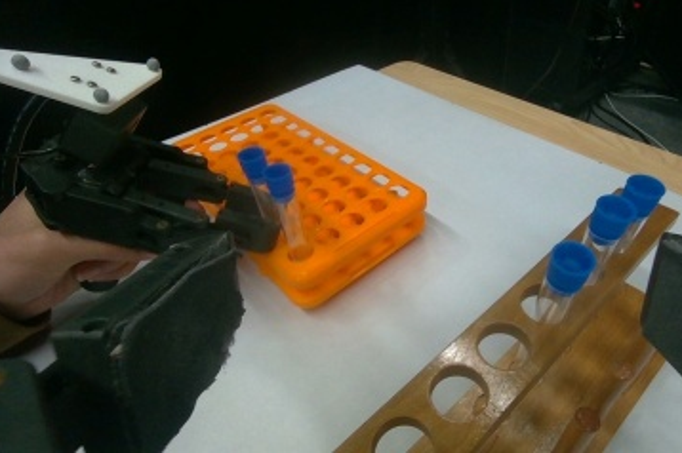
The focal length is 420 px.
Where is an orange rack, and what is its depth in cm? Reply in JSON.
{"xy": [362, 206], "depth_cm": 31.1}
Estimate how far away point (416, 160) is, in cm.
43.6
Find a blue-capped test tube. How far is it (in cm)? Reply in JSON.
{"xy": [279, 172], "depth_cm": 23.7}
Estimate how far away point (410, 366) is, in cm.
26.4
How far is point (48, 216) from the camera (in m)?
0.219
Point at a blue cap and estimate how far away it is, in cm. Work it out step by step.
Pixel: (574, 261)
Endpoints: (557, 290), (580, 244)
Apparent span = sqrt((580 - 557)^2 + (290 - 244)^2) = 51 px
Actual span: about 2.0 cm
Distance from the camera = focal length * actual span / apparent span = 420 * 2.0 / 51 = 16.5 cm
